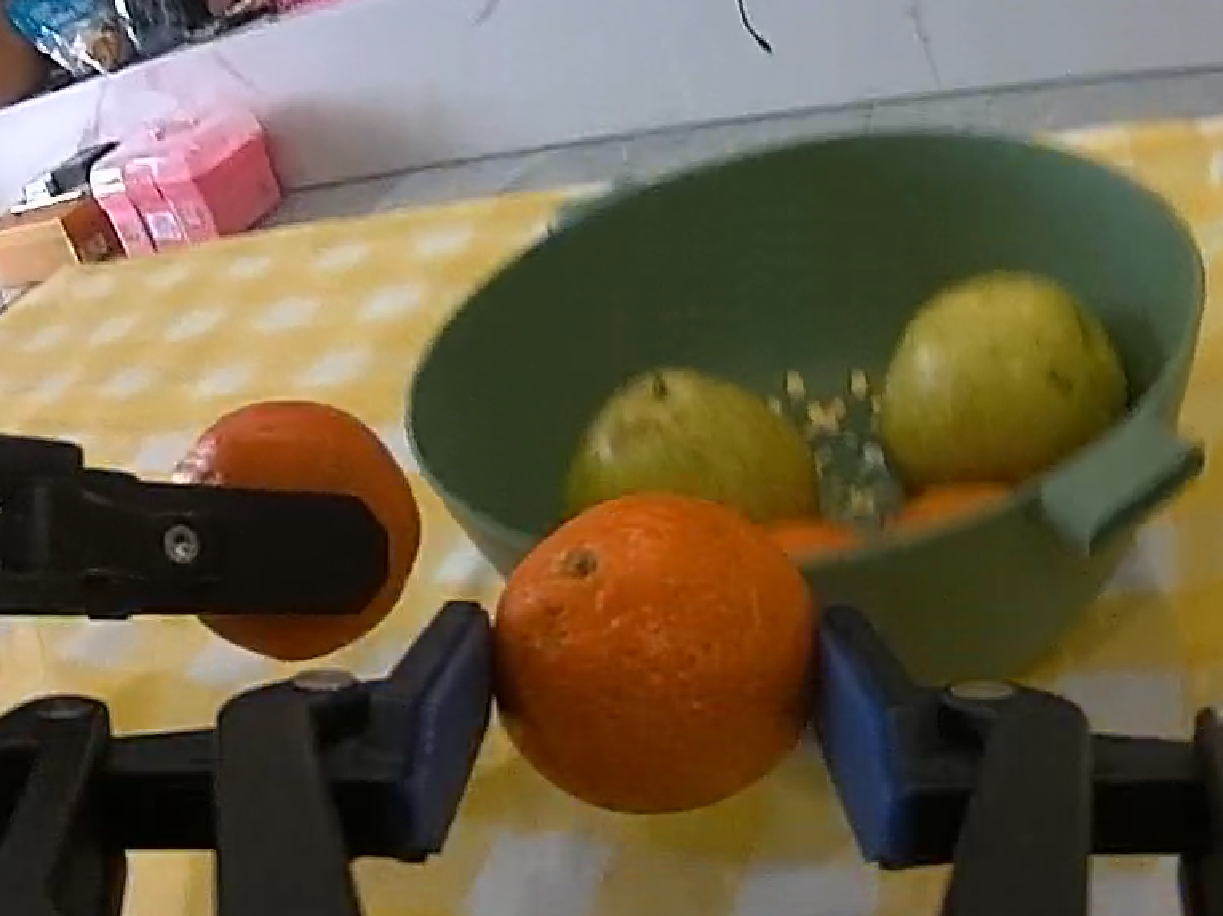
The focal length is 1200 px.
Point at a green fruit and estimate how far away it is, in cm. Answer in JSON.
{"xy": [996, 378], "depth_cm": 28.4}
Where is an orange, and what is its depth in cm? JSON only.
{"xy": [659, 624], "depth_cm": 12.8}
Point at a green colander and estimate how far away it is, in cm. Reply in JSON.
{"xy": [748, 270], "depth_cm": 37.5}
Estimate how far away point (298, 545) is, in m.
0.160
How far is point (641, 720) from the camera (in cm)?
12.5
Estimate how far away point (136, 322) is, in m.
0.616
